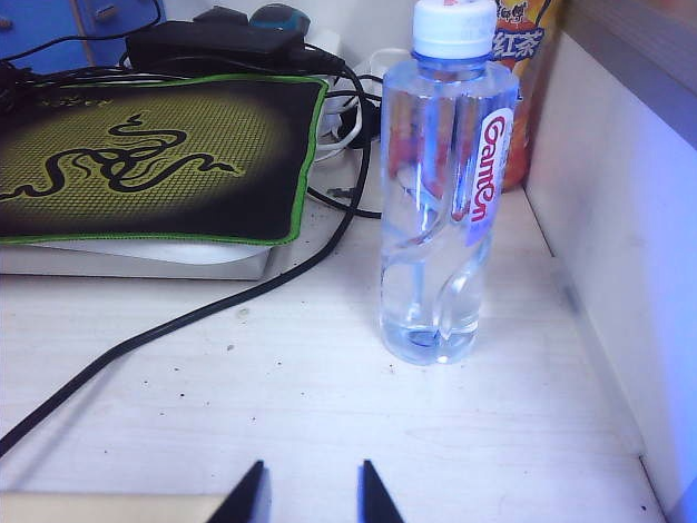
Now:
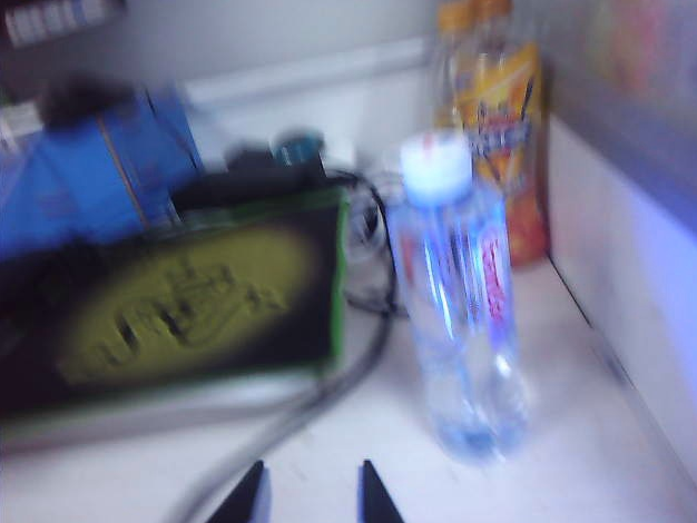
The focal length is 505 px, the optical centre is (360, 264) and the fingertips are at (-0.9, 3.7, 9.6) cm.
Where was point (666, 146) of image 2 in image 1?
[696, 64]
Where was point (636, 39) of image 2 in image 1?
out of view
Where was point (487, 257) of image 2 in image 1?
[488, 142]
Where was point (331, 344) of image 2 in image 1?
[290, 222]
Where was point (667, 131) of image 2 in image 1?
out of view
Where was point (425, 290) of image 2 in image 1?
[408, 173]
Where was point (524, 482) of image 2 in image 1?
[462, 388]
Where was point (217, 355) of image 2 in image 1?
[155, 208]
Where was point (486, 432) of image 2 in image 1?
[433, 332]
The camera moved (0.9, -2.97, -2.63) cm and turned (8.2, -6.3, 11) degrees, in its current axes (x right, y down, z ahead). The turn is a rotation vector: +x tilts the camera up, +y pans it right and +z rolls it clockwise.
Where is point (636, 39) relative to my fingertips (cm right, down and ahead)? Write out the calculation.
In image 1: out of view, so can't triangulate
Estimated depth ~ 25.2 cm
Right of the camera = (x - centre x) * depth / focal length = (636 - 360) * 25.2 / 505 = 13.8 cm
Down from the camera = (y - centre y) * depth / focal length = (39 - 264) * 25.2 / 505 = -11.2 cm
Offset = (right, down, depth) - fingertips = (13.8, -11.2, 25.2) - (-0.9, 3.7, 9.6) = (14.7, -14.9, 15.6) cm
Would the fingertips close on that exact spot? no
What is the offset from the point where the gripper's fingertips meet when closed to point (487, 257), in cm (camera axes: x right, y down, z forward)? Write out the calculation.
In image 1: (488, 142)
Lens distortion: small
Corrected for the turn = (488, 142) rotated by (-8.2, 6.3, -11) degrees = (525, 186)
Parallax in y = 186 - 257 = -71 px
Pixels from centre = 186 - 264 = -78 px
Depth = (focal length * move down - pixels from centre * move ahead) / parallax = (505 * (-2.97) - (-78) * (-2.63)) / (-71) = (-1499.85 - 205.14) / (-71) = -1704.99 / (-71) = 24.0 cm
Right of the camera = (x - centre x) * depth / focal length = (487 - 360) * 24.0 / 505 = 6.0 cm
Down from the camera = (y - centre y) * depth / focal length = (257 - 264) * 24.0 / 505 = -0.3 cm
Offset = (right, down, depth) - fingertips = (6.0, -0.3, 24.0) - (-0.9, 3.7, 9.6) = (6.9, -4.0, 14.4) cm
Would the fingertips close on that exact spot? no
